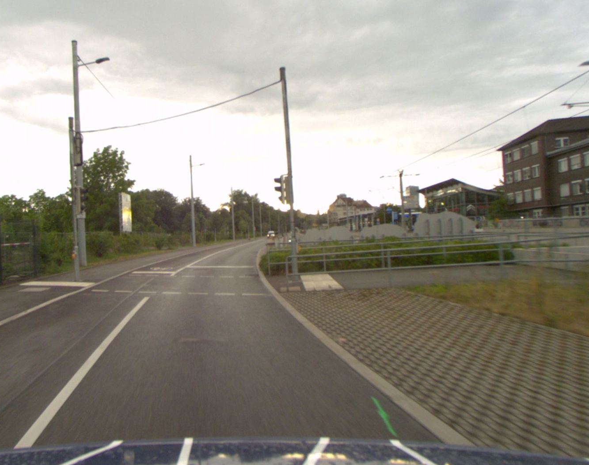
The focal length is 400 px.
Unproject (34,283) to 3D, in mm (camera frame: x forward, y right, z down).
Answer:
(11568, -8563, 1714)

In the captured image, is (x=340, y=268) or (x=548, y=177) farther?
(x=548, y=177)

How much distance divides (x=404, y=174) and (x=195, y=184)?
23.0 m

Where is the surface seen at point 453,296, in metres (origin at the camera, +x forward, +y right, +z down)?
(8.78, 2.84, 1.24)

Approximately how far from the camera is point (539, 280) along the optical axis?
8467mm

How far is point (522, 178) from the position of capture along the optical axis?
8397 cm

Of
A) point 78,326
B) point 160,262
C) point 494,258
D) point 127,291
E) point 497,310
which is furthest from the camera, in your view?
point 160,262

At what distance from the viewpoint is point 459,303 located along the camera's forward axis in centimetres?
870

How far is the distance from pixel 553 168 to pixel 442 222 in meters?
69.0

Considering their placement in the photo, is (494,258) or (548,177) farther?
(548,177)

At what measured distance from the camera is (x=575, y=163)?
7245 centimetres

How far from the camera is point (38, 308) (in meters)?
7.89

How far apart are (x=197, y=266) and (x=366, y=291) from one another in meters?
10.6

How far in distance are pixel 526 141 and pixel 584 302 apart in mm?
82269

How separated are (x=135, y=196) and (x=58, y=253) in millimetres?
45634

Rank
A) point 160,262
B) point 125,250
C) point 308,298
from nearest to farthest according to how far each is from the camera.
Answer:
point 308,298, point 160,262, point 125,250

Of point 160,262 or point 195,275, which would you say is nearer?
point 195,275

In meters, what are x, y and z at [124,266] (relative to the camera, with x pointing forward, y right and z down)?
(18.51, -8.48, 1.67)

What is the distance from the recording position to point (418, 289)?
1094 cm

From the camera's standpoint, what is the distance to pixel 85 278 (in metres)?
13.4

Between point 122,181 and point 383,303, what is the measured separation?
59236 millimetres

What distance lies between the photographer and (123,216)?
48749mm

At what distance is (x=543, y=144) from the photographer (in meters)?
77.6
